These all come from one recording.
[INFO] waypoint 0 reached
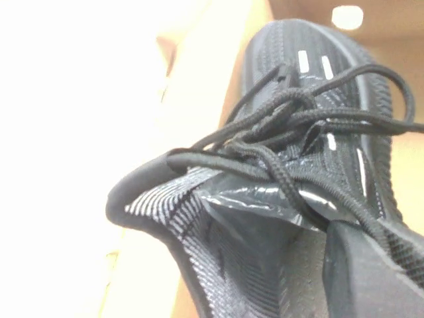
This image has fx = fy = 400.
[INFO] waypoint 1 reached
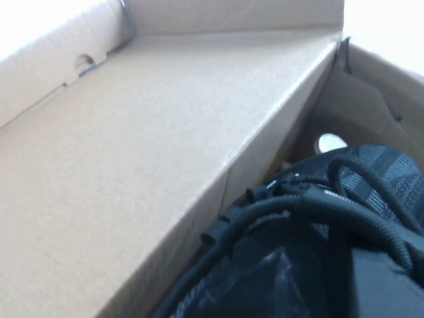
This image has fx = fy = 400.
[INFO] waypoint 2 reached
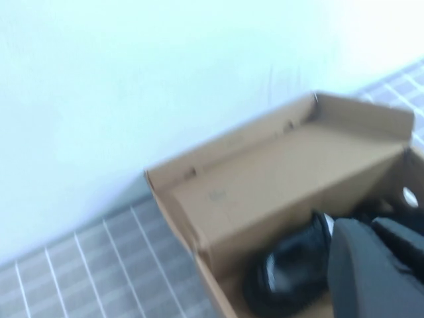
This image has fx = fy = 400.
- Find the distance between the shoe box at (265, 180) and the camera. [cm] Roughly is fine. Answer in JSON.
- {"value_cm": 56}
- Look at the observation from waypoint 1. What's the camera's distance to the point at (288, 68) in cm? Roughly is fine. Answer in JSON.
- {"value_cm": 24}
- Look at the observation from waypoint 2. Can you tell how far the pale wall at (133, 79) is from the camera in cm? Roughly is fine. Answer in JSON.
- {"value_cm": 51}
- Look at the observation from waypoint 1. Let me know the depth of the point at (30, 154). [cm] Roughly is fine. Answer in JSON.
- {"value_cm": 25}
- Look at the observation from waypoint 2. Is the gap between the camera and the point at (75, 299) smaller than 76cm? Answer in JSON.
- {"value": true}
